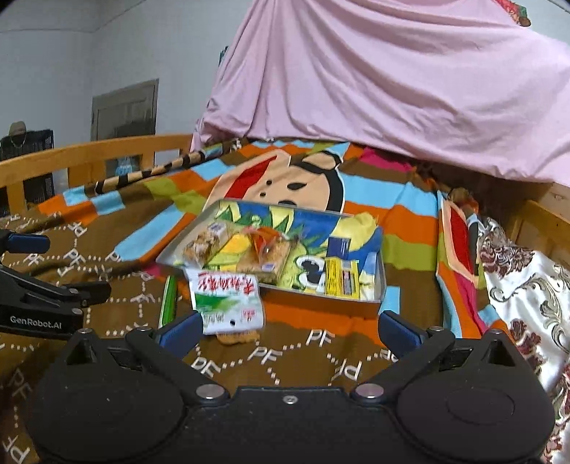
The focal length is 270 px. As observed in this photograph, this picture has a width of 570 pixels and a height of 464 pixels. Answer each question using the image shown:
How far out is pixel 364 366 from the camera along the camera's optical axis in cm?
24.6

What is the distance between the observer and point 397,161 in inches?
26.96

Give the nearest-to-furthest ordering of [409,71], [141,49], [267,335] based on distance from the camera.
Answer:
[267,335]
[409,71]
[141,49]

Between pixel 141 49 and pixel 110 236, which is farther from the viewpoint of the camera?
pixel 141 49

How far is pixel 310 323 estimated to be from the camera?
1.108 ft

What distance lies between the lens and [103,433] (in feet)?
0.103

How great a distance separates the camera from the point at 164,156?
0.869 metres

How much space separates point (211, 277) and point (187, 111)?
4.295 feet

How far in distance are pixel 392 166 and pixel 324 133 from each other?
23.2 cm

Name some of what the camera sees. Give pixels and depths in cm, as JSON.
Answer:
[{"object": "green stick pack", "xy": [168, 298], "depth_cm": 33.2}, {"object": "biscuit pack", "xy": [206, 243], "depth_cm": 45.4}, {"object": "patterned white cloth", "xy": [523, 287], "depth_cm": 28.7}, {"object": "pink sheet", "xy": [397, 79], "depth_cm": 63.5}, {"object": "wooden rail", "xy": [87, 156], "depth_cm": 55.4}, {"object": "metal tray", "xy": [323, 303], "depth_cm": 35.2}]

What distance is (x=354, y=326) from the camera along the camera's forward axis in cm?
32.4

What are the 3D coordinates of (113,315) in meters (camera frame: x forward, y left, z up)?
(0.274, 0.211, -0.099)

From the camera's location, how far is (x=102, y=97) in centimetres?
159.9

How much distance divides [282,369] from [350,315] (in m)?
0.134

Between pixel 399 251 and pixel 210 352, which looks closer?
pixel 210 352

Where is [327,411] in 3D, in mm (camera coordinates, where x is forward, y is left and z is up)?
(48, -9, -38)

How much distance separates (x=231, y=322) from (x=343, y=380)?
0.486 feet

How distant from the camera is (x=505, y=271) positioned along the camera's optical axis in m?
0.375
